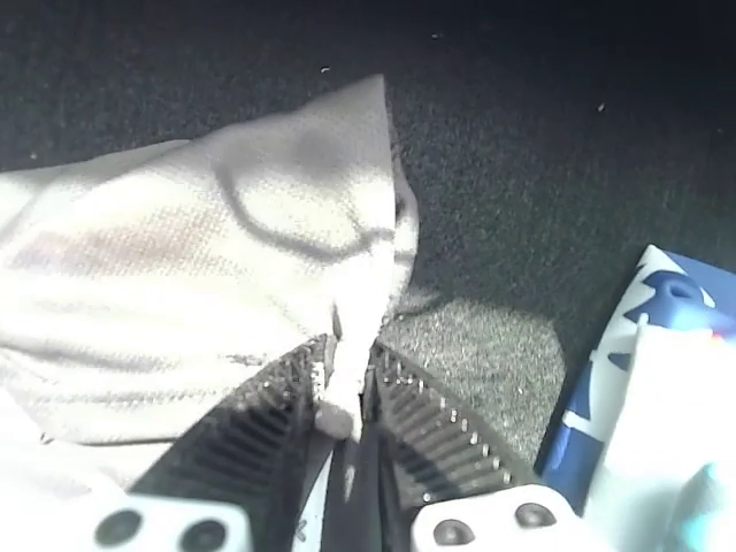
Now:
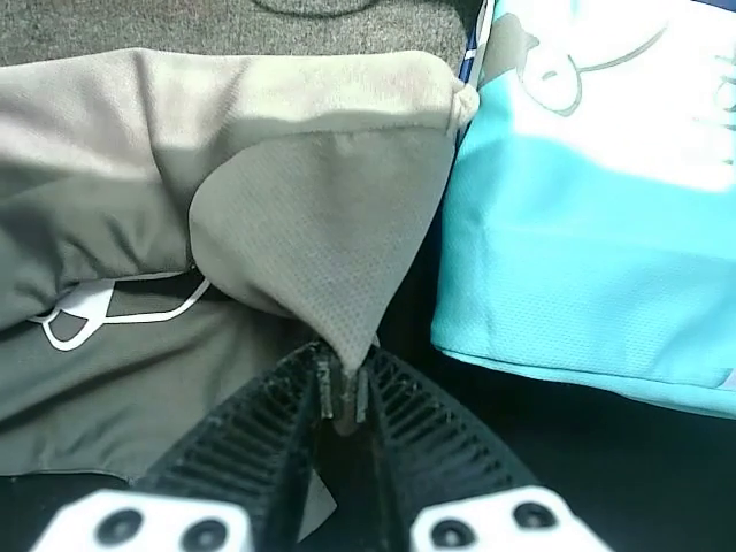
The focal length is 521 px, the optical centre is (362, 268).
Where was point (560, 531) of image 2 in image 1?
on the gripper
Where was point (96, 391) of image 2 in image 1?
out of view
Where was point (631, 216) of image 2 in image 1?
out of view
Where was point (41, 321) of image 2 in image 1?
out of view
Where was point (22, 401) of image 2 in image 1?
out of view
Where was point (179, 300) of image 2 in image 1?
out of view
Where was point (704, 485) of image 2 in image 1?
out of view
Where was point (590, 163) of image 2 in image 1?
out of view
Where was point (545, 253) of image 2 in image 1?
out of view
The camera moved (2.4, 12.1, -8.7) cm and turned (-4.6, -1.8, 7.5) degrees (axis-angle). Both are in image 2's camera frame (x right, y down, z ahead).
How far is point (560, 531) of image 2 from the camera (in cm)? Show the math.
Same point in image 1: it moves with the camera, so can't triangulate
Estimated depth: about 7.3 cm
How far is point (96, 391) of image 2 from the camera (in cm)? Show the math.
Same point in image 1: out of view, so can't triangulate
Estimated depth: about 21.6 cm
